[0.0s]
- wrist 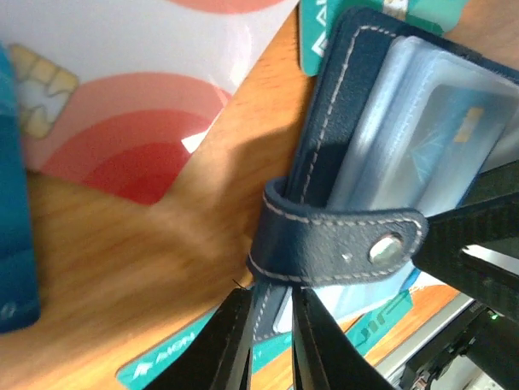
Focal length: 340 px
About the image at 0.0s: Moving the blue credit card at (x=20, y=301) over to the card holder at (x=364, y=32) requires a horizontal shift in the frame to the right.
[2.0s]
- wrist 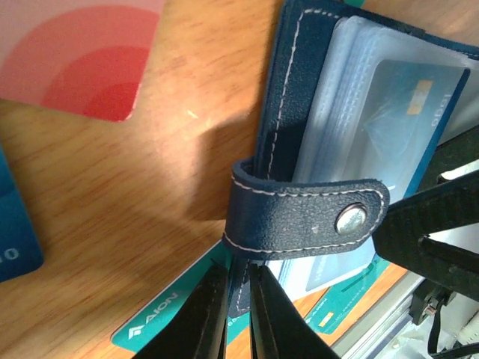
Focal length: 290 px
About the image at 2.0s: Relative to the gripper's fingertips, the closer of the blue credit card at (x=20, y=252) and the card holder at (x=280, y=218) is the card holder.
